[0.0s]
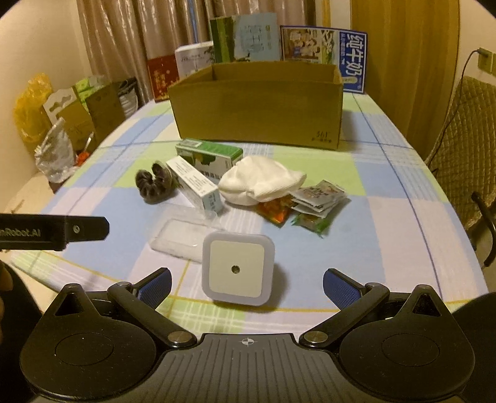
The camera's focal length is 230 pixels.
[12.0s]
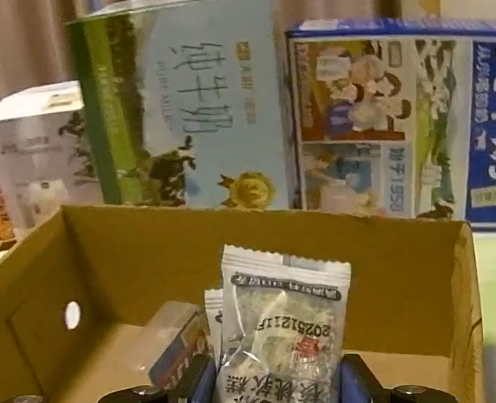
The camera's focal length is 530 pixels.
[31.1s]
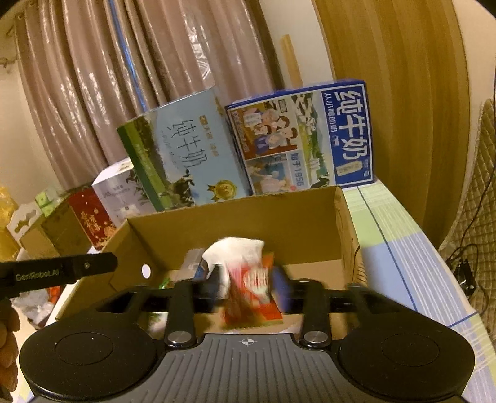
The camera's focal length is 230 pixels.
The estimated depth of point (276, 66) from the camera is 112 cm.
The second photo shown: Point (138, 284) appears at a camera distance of 47 cm.
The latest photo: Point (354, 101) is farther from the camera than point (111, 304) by 31 cm.
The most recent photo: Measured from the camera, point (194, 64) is 109 cm away.
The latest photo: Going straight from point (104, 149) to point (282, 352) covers 165 cm.
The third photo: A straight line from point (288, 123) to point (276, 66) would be 97 cm long.
